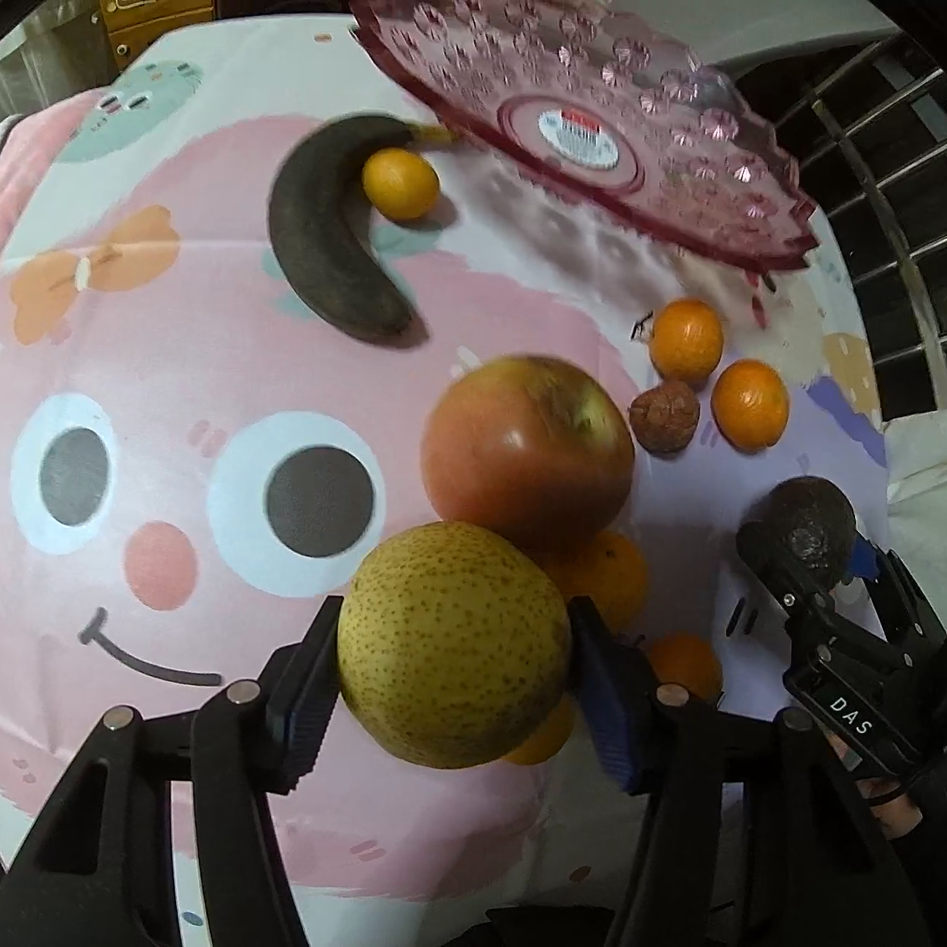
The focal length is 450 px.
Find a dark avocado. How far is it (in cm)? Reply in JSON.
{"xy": [808, 514], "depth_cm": 15.3}
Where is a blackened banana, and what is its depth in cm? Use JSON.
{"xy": [323, 258], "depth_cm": 14.5}
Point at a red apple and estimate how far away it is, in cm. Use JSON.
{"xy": [529, 455], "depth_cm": 12.1}
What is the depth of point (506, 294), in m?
0.184
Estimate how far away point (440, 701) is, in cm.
8.5
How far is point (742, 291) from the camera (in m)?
0.223
